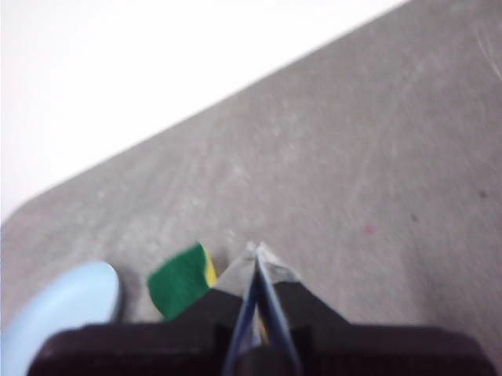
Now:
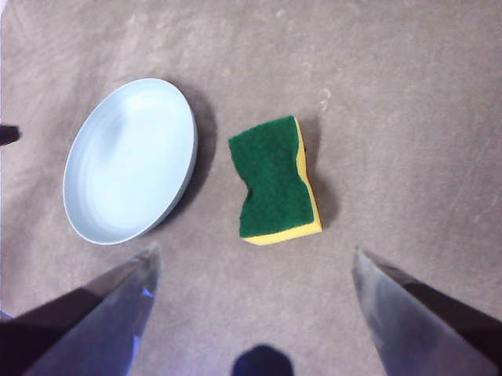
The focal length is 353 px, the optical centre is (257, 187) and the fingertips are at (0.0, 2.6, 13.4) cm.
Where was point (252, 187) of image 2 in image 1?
[166, 309]
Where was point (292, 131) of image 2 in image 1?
[199, 250]
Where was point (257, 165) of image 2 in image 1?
[171, 287]
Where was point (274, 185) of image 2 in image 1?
[184, 294]
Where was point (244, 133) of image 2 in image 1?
[160, 268]
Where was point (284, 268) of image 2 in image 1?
out of view
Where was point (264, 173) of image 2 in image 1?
[176, 291]
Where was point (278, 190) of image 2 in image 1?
[188, 296]
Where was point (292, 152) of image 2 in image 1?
[199, 266]
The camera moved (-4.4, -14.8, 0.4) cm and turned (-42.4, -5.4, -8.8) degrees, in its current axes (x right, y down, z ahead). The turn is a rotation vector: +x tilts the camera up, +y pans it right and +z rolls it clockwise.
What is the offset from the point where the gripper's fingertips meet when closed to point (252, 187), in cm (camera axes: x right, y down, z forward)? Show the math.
In image 1: (166, 309)
Lens distortion: small
Without the rotation = (166, 309) rotated by (42.4, 5.4, 8.8) degrees = (202, 22)
Disparity in y = 22 − 187 = -165 px
Pixels from centre = 22 − 187 = -165 px
Depth = (focal length × move down − pixels from centre × move ahead) / disparity = (353 × (-14.8) − (-165) × 0.4) / (-165) = (-5224.4 − (-66)) / (-165) = -5158.4 / (-165) = 31.3 cm
Right of the camera = (x − centre x) × depth / focal length = (252 − 257) × 31.3 / 353 = -0.4 cm
Down from the camera = (y − centre y) × depth / focal length = (187 − 187) × 31.3 / 353 = 0.0 cm
Offset = (right, down, depth) − fingertips = (-0.4, 0.0, 31.3) − (0.0, 2.6, 13.4) = (-0.4, -2.6, 17.9) cm
If I closed now, would that point be between the fingertips? no
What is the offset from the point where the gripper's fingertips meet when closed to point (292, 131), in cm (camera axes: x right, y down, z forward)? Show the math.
In image 1: (199, 250)
Lens distortion: small
Without the rotation = (199, 250) rotated by (42.4, 5.4, 8.8) degrees = (240, -43)
Disparity in y = -43 − 131 = -174 px
Pixels from centre = -43 − 187 = -230 px
Depth = (focal length × move down − pixels from centre × move ahead) / disparity = (353 × (-14.8) − (-230) × 0.4) / (-174) = (-5224.4 − (-92)) / (-174) = -5132.4 / (-174) = 29.5 cm
Right of the camera = (x − centre x) × depth / focal length = (292 − 257) × 29.5 / 353 = 2.9 cm
Down from the camera = (y − centre y) × depth / focal length = (131 − 187) × 29.5 / 353 = -4.7 cm
Offset = (right, down, depth) − fingertips = (2.9, -4.7, 29.5) − (0.0, 2.6, 13.4) = (2.9, -7.3, 16.1) cm
If I closed now, would that point be between the fingertips? no
